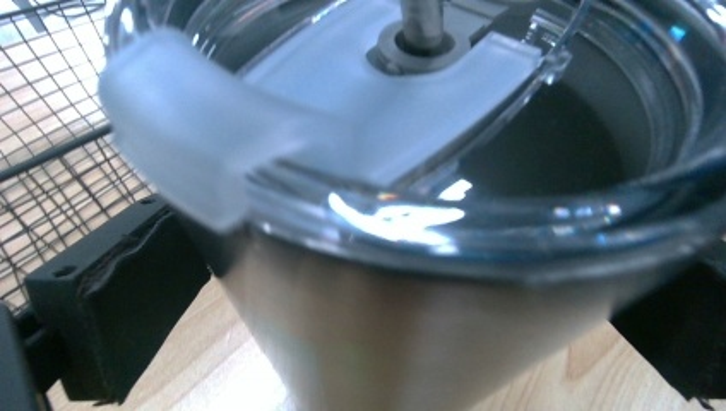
When you look at this photo, can you tell me which of the two, the basket at (x=52, y=129) or the point at (x=47, y=249), is positioned farther away from the camera that took it? -> basket at (x=52, y=129)
So how far away from us is the point at (x=223, y=375) in this picture? (in centimetres) Just the number. -> 17.0
How much more remote from the camera is the point at (x=2, y=252) than the point at (x=233, y=355)? (in centimetres) Just the number. -> 3.0
Which object lies further away from the lens, the point at (x=52, y=62) or the point at (x=240, y=334)? -> point at (x=52, y=62)
please estimate depth for the point at (x=74, y=76)
(in centimetres) Just the number. -> 30.2
Distance of the basket at (x=52, y=129) relative to the point at (x=233, y=355)? (in centimetres) Just the number. -> 22.5
Length of the straight line joining the point at (x=74, y=76) and the point at (x=47, y=249)? (in centimetres) Just the number. -> 17.1
